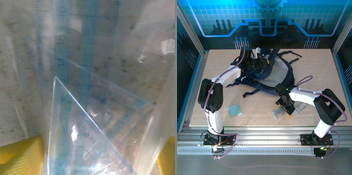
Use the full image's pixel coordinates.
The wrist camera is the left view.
Input: Please compute the straight-line distance between the blue ruler seen at 86,43 and pixel 138,86.
Options: 3 centimetres | 2 centimetres
Output: 3 centimetres
Input: Along the viewing direction, how far away is the blue ruler seen at 86,43?
Options: 4 centimetres | 6 centimetres
Output: 6 centimetres
Input: Compare the depth of pixel 9,142 and pixel 138,86. Which is farther?
Options: pixel 9,142 | pixel 138,86
Output: pixel 9,142
Input: What's the depth to pixel 12,150?
Options: 15 centimetres | 7 centimetres
Output: 7 centimetres
